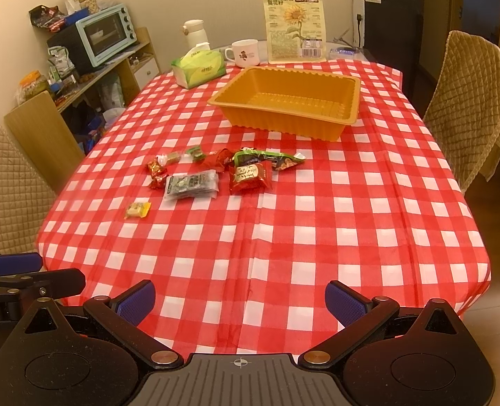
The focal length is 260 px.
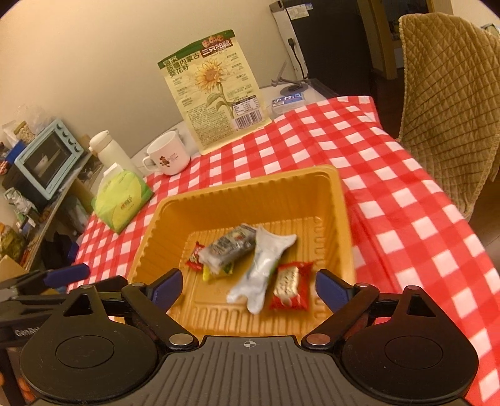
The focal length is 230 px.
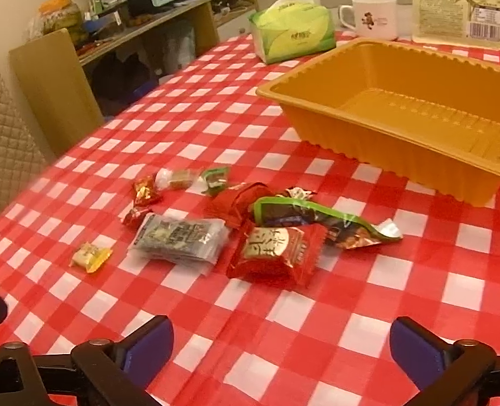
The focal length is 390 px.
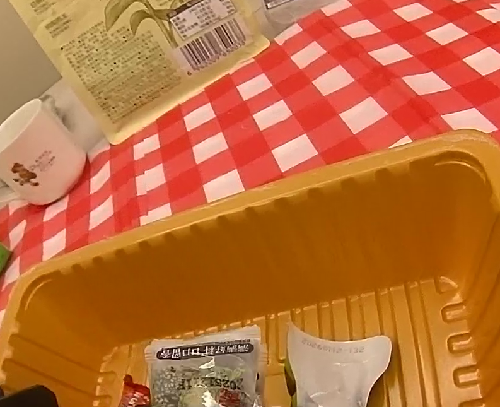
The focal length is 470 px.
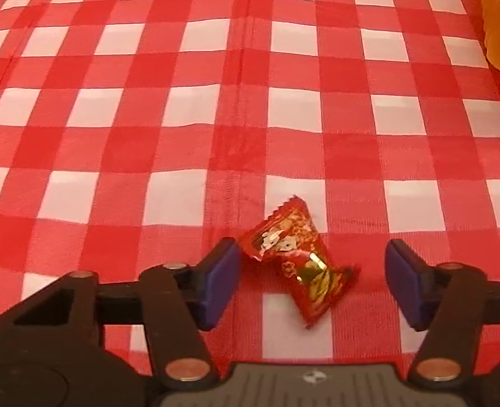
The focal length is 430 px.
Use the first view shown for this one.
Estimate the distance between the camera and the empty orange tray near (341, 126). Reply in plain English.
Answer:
The estimated depth of the empty orange tray near (341, 126) from the camera is 40.6 centimetres.
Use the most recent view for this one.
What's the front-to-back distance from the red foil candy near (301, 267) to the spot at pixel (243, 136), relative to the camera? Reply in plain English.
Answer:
The spot at pixel (243, 136) sits deeper in the scene than the red foil candy near (301, 267), by 4.8 centimetres.
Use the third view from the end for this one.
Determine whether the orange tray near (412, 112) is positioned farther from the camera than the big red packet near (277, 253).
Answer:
yes
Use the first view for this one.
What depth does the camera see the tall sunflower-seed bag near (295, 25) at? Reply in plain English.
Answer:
Measured from the camera, the tall sunflower-seed bag near (295, 25) is 68.2 centimetres away.
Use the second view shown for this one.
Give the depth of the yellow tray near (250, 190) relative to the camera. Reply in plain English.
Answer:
From where the picture was taken, the yellow tray near (250, 190) is about 30.9 centimetres away.
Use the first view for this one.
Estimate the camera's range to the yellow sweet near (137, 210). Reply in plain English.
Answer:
The z-distance from the camera to the yellow sweet near (137, 210) is 38.8 centimetres.
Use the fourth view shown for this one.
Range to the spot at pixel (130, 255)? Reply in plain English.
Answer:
Seen from the camera, the spot at pixel (130, 255) lies at a depth of 23.9 centimetres.
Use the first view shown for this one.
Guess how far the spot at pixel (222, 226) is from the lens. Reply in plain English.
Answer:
The range from the camera to the spot at pixel (222, 226) is 35.7 centimetres.
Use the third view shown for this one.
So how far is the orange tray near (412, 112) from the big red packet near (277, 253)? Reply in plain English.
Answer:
The 3D distance between the orange tray near (412, 112) and the big red packet near (277, 253) comes to 28.2 centimetres.
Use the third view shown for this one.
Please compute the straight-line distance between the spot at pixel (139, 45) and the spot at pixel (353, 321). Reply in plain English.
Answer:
The distance from the spot at pixel (139, 45) to the spot at pixel (353, 321) is 149.9 centimetres.
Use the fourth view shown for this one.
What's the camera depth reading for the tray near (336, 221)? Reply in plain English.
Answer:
The tray near (336, 221) appears at a camera distance of 21.2 centimetres.
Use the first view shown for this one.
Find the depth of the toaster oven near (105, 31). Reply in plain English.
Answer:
From where the picture was taken, the toaster oven near (105, 31) is about 105.7 centimetres away.
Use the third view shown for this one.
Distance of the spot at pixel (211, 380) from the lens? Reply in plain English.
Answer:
Seen from the camera, the spot at pixel (211, 380) lies at a depth of 22.8 centimetres.
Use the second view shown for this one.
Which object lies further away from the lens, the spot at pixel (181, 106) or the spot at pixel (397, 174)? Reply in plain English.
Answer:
Of the spot at pixel (181, 106) and the spot at pixel (397, 174), the one farther from the camera is the spot at pixel (181, 106).
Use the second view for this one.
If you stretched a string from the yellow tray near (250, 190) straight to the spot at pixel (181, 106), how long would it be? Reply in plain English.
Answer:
A string stretched from the yellow tray near (250, 190) to the spot at pixel (181, 106) would measure 32.4 centimetres.
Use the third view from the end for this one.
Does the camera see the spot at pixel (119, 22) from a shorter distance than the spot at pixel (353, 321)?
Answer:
no
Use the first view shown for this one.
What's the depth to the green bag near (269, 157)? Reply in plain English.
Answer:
Relative to the camera, the green bag near (269, 157) sits at a depth of 39.9 centimetres.
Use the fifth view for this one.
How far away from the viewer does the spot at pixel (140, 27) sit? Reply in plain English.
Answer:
The range from the camera to the spot at pixel (140, 27) is 25.1 centimetres.
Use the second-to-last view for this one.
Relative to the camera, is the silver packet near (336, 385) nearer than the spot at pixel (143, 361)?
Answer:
yes
